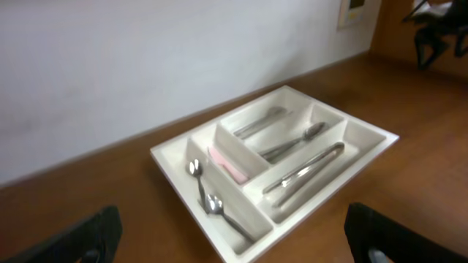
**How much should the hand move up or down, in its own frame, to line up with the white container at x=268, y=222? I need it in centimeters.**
In the gripper frame, the vertical correction needed to align with the white container at x=268, y=222 is 22.1 centimeters down.

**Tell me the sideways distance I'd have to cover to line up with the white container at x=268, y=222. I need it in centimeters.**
The sideways correction needed to align the end effector with the white container at x=268, y=222 is 5.4 centimeters to the right.

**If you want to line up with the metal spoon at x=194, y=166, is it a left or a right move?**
The lateral correction needed for the metal spoon at x=194, y=166 is to the left.

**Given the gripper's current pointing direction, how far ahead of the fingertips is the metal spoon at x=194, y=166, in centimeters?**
Moving straight along its axis, the tool tip reaches the level of the metal spoon at x=194, y=166 after 37.4 centimeters.

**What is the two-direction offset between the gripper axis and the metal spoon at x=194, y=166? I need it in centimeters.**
The sideways and vertical offset from the gripper's axis to the metal spoon at x=194, y=166 is 9.1 centimeters to the left and 23.3 centimeters down.

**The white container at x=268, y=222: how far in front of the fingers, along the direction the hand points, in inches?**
The approach depth from the fingertips to the white container at x=268, y=222 is about 8.0 inches.

